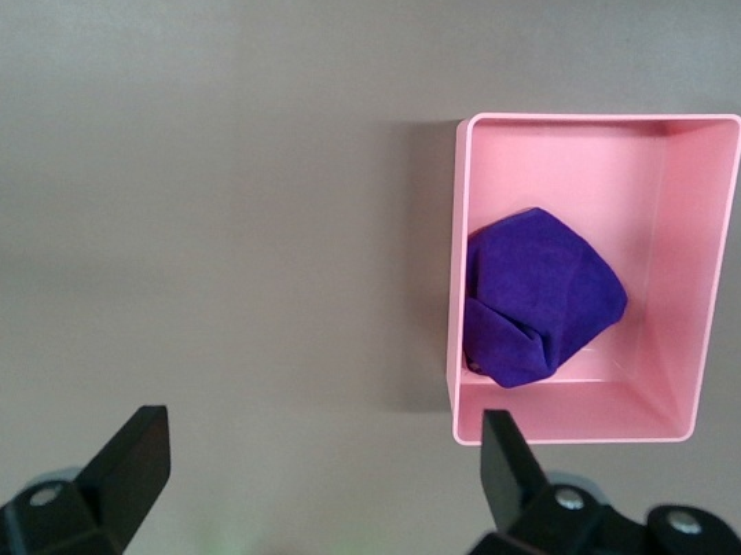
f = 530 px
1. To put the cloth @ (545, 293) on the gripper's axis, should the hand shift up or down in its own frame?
down
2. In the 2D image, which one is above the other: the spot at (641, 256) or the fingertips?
the spot at (641, 256)
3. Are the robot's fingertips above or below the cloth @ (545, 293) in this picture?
below
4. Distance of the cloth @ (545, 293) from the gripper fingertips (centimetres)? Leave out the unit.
43.9
